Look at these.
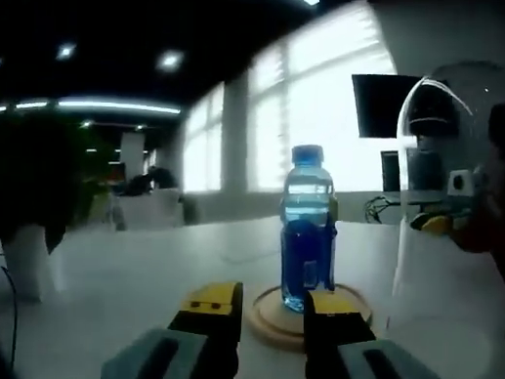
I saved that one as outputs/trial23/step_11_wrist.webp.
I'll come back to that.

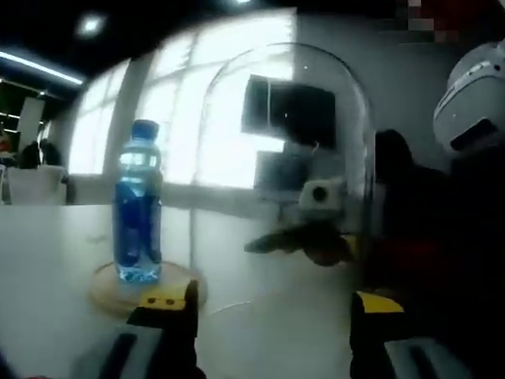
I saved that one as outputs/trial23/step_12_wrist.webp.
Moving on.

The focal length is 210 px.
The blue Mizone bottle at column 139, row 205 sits 0.22 m from the camera.
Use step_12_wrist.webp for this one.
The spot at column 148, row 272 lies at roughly 0.23 m from the camera.
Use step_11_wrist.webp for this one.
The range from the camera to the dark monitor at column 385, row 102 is 0.87 m.
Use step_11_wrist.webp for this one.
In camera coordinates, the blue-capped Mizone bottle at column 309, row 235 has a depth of 0.22 m.
